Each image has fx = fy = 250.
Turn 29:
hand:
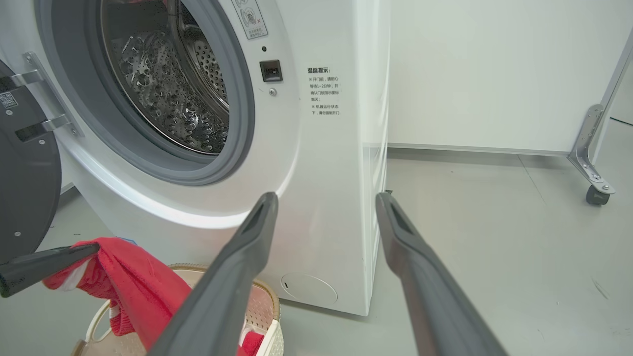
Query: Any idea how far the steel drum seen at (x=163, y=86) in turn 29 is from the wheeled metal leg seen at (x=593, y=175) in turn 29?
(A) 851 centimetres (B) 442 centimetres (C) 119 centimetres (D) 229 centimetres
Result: (C) 119 centimetres
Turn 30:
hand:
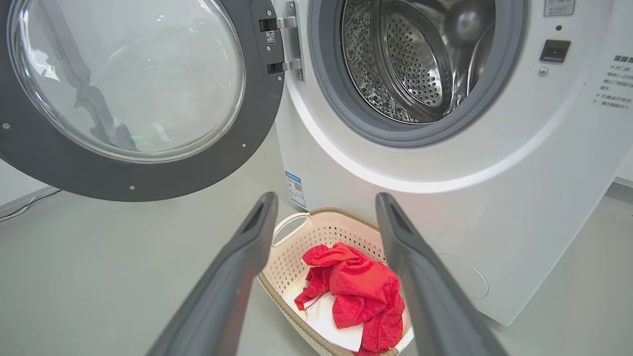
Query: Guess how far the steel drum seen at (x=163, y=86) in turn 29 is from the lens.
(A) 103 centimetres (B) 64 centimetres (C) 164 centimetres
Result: (B) 64 centimetres
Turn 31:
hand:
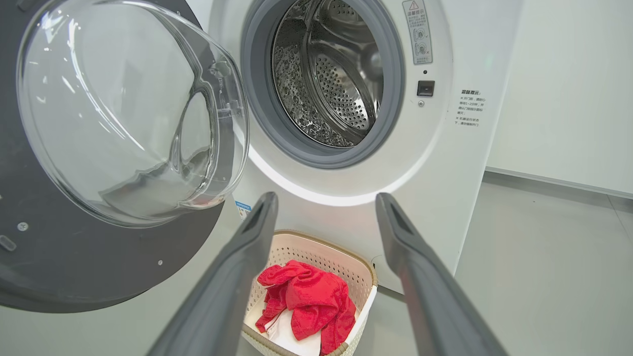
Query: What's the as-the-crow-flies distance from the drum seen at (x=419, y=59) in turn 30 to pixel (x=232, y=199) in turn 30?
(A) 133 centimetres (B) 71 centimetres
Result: (B) 71 centimetres
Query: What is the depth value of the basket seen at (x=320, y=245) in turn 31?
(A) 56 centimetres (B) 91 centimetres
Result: (A) 56 centimetres
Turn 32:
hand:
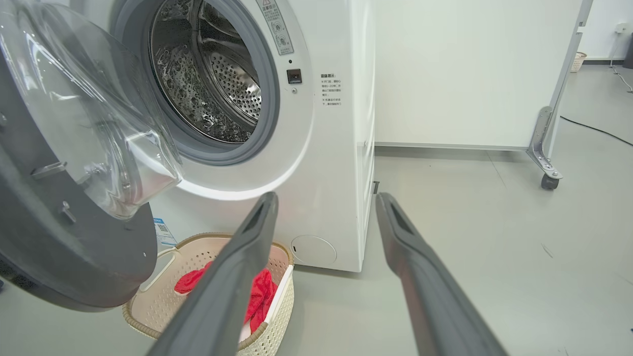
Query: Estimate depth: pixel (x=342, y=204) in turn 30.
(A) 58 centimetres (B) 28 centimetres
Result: (A) 58 centimetres
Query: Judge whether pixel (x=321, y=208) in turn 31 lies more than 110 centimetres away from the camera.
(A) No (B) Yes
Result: (A) No
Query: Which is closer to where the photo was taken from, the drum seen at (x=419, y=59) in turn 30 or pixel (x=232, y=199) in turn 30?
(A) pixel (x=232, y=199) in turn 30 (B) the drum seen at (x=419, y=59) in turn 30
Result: (B) the drum seen at (x=419, y=59) in turn 30
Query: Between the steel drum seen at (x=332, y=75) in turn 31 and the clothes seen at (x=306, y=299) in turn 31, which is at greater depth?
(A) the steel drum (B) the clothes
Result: (A) the steel drum
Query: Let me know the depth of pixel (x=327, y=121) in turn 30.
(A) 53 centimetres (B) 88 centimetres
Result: (A) 53 centimetres
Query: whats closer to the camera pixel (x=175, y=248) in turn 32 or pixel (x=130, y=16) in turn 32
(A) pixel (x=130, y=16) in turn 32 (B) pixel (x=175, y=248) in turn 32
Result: (A) pixel (x=130, y=16) in turn 32
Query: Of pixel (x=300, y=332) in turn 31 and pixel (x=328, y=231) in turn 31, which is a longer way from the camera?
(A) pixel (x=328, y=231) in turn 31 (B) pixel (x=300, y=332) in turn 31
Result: (A) pixel (x=328, y=231) in turn 31
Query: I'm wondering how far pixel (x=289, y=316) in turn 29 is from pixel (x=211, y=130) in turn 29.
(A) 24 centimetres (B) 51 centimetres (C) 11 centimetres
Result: (B) 51 centimetres
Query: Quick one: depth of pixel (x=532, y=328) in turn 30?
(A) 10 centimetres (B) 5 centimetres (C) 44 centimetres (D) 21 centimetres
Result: (C) 44 centimetres
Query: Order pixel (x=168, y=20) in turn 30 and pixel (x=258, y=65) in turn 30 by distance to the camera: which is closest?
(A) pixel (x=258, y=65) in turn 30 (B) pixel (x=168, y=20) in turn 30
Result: (B) pixel (x=168, y=20) in turn 30
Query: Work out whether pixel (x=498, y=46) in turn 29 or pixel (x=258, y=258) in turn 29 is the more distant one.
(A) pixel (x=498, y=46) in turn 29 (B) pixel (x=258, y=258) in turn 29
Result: (A) pixel (x=498, y=46) in turn 29
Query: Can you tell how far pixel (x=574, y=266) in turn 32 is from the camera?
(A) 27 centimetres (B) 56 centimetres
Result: (B) 56 centimetres
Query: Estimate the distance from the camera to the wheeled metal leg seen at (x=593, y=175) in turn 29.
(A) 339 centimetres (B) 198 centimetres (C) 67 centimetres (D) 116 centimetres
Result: (C) 67 centimetres
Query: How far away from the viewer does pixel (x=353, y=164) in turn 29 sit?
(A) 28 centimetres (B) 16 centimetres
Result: (A) 28 centimetres
